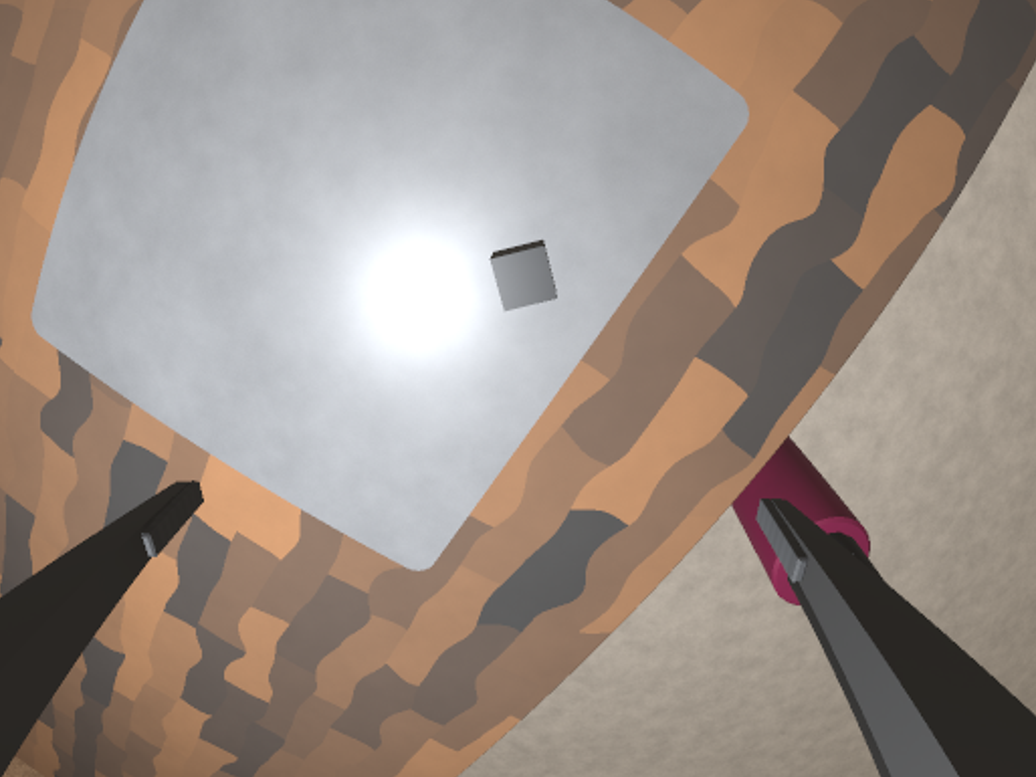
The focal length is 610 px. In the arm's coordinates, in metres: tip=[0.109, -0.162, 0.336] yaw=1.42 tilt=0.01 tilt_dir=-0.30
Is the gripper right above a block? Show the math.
Block: at (524, 275)
Spot straight below the gripper: (512, 271)
Error right in the picture ~ 0.007 m
Error up in the picture ~ -0.003 m
Picture right, in the arm's axes = (cos(yaw), sin(yaw)) = (cos(1.42), sin(1.42)) = (0.150, 0.989)
Picture up, in the arm's axes = (-sin(yaw), cos(yaw)) = (-0.989, 0.150)
Move = error right * picture right + error up * picture up = 0.007 * (0.150, 0.989) + (-0.003) * (-0.989, 0.150) = (0.004, 0.006) m
New position = tip + move = (0.109, -0.162) + (0.004, 0.006) = (0.113, -0.156) m
Length of the move = sqrt(0.004**2 + 0.006**2) = 0.007 m
Lined up (within 0.02 m)? 0.007 < 0.02, so yes
